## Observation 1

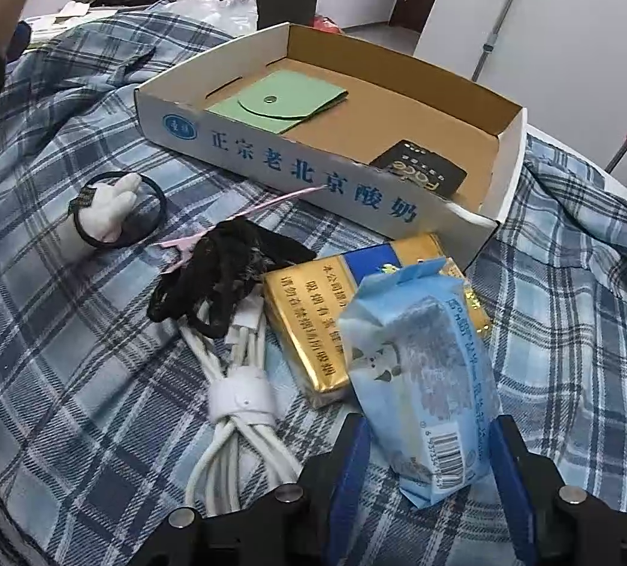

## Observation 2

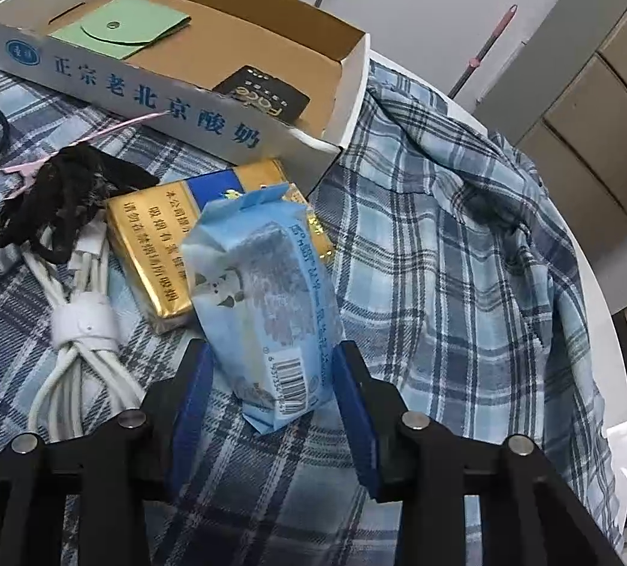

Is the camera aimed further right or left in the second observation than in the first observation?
right
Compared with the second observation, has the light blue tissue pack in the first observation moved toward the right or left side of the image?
right
